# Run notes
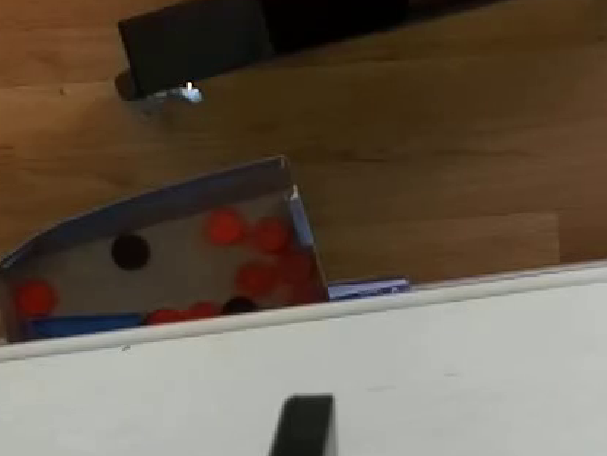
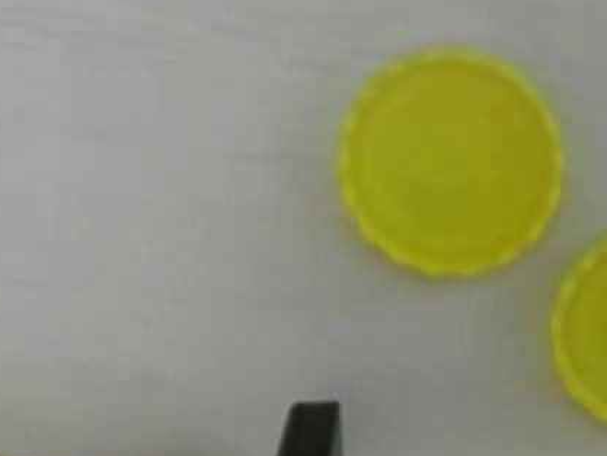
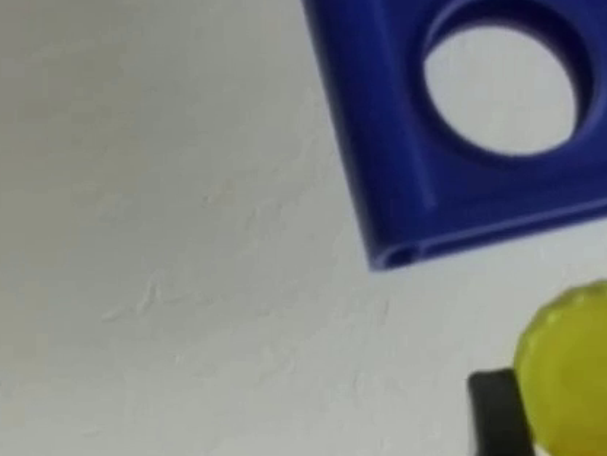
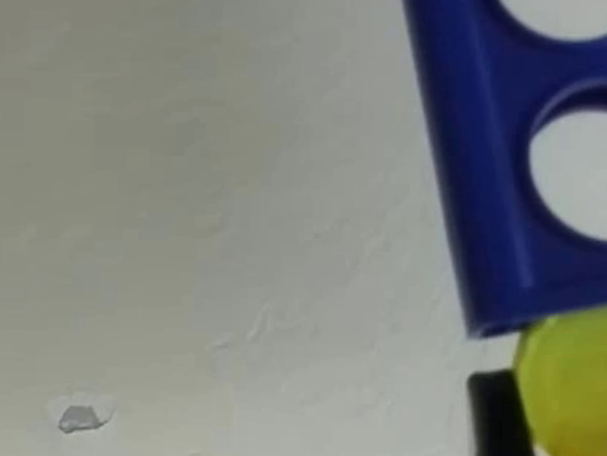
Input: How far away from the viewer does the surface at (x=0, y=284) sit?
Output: About 36.2 cm.
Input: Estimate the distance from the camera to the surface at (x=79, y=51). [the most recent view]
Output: About 38.3 cm.
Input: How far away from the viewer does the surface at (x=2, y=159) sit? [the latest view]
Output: About 37.2 cm.
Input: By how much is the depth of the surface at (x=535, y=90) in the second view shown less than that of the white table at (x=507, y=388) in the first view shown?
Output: 39.1 cm.
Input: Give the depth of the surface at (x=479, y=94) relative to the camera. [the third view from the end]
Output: About 14.3 cm.
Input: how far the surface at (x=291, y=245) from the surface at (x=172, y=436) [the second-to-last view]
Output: About 7.4 cm.
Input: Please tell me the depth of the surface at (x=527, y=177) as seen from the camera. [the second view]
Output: About 14.4 cm.
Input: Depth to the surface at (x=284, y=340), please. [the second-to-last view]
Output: About 35.6 cm.
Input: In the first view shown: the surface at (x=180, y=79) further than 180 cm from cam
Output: No.
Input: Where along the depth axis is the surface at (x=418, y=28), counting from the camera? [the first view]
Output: About 115.2 cm.
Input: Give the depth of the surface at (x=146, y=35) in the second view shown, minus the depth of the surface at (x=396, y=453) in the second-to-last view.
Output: -19.7 cm.
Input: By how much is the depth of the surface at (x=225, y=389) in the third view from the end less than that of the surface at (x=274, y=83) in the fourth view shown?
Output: 21.6 cm.
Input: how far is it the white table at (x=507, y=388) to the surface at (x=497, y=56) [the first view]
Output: About 67.9 cm.
